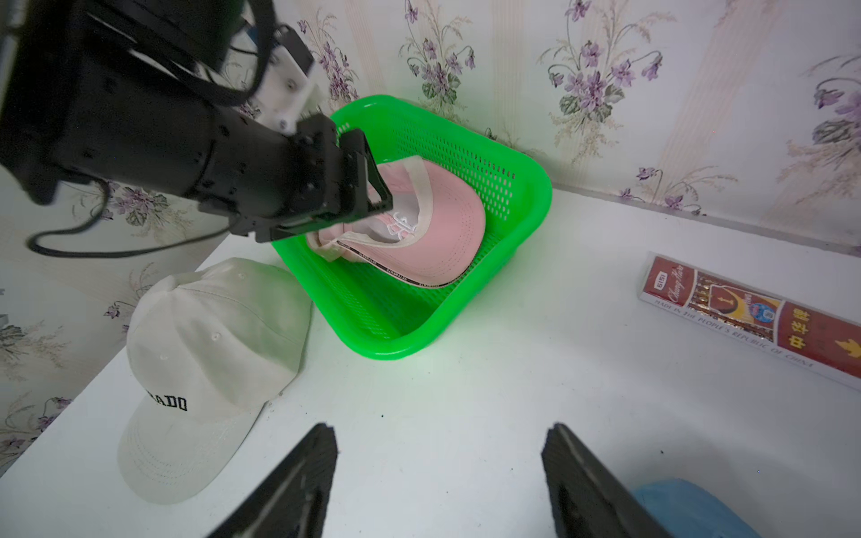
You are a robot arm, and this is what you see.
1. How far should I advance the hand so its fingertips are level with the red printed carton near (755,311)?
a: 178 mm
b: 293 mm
a
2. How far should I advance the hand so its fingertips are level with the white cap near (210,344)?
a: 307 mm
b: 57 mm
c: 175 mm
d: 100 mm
c
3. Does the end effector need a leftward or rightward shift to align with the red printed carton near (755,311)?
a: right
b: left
a
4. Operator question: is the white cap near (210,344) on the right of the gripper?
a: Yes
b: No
b
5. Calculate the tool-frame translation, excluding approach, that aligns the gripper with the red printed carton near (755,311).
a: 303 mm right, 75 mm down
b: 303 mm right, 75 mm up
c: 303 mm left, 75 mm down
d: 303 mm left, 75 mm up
a
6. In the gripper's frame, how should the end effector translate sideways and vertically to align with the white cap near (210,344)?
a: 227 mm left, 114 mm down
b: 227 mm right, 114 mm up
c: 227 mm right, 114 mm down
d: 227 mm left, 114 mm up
a
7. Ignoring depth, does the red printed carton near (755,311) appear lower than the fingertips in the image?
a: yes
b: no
b
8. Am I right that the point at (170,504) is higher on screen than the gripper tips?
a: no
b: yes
a
